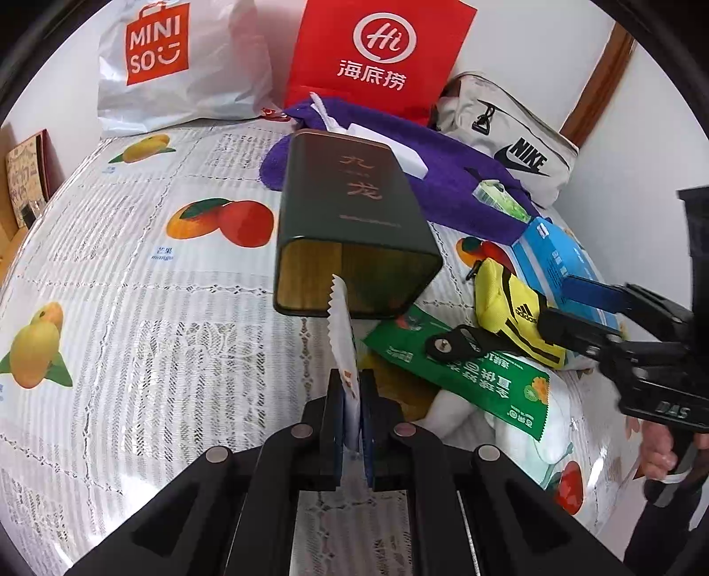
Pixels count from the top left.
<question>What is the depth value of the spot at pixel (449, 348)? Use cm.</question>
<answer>15.3 centimeters</answer>
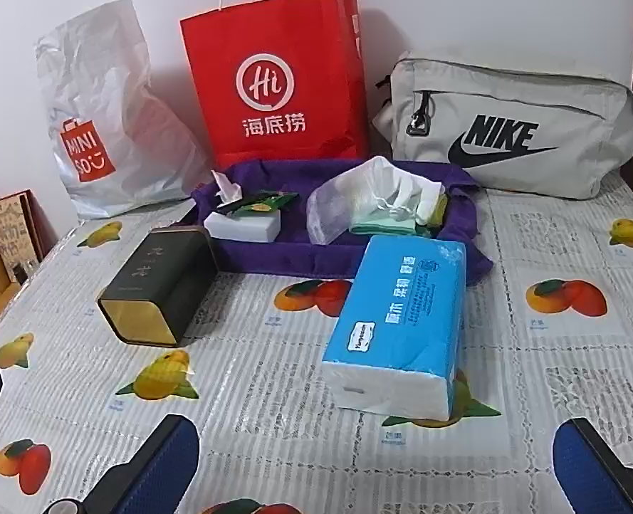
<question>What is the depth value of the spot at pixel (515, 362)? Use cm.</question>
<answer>32.5 centimeters</answer>
